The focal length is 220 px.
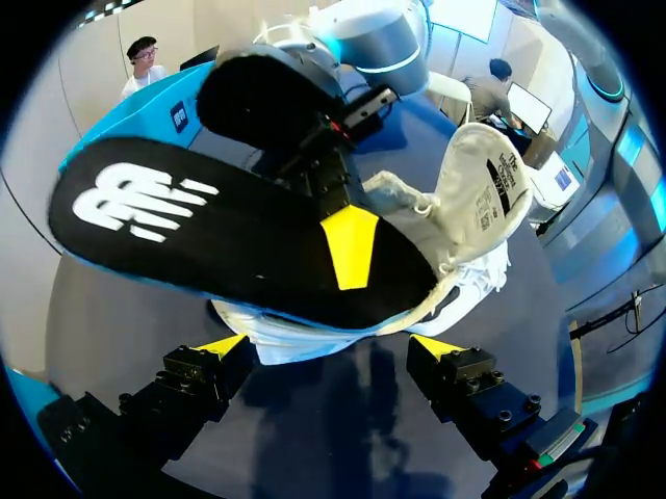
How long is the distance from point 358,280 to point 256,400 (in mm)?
145

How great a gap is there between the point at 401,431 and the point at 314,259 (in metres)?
0.176

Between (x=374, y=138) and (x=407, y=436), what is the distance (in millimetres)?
436

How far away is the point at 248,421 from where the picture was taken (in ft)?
0.459

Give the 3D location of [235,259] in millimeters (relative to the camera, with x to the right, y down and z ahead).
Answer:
(-33, 2, 72)

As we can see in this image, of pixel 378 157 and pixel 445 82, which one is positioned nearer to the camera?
pixel 378 157

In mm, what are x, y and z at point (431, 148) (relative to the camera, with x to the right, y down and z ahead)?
(197, -210, 364)

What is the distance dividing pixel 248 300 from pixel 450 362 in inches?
3.11

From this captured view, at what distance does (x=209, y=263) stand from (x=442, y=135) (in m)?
0.528

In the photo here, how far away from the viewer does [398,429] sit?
142 millimetres

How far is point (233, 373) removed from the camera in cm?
8.5

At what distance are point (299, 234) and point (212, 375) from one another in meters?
0.071

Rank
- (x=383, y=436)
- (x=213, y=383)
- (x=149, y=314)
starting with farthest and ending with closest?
(x=149, y=314), (x=383, y=436), (x=213, y=383)

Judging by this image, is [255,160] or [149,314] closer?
[149,314]

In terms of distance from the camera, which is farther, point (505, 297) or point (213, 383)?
point (505, 297)

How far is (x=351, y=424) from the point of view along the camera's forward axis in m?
0.146

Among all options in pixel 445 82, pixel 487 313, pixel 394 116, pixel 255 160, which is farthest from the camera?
pixel 445 82

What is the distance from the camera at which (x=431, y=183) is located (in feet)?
0.997

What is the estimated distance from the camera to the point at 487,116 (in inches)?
49.05

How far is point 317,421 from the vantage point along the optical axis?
146 millimetres

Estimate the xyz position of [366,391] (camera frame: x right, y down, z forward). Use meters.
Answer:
(0.031, 0.119, 0.162)

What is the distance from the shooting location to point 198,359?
66mm

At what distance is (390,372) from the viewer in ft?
0.563
